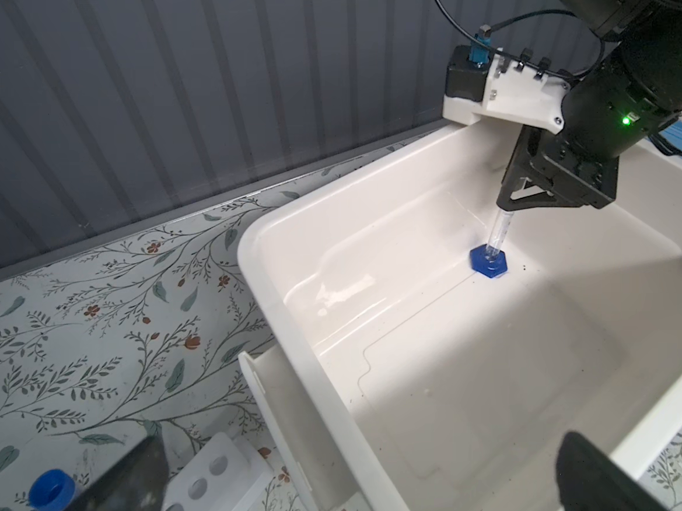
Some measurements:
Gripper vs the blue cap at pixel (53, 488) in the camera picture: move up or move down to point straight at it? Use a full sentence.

Seen from the hand camera, aiming at the blue cap at pixel (53, 488) calls for a shift down.

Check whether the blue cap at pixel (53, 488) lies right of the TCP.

Nope.

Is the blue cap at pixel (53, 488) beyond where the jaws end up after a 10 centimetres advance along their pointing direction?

Nope.

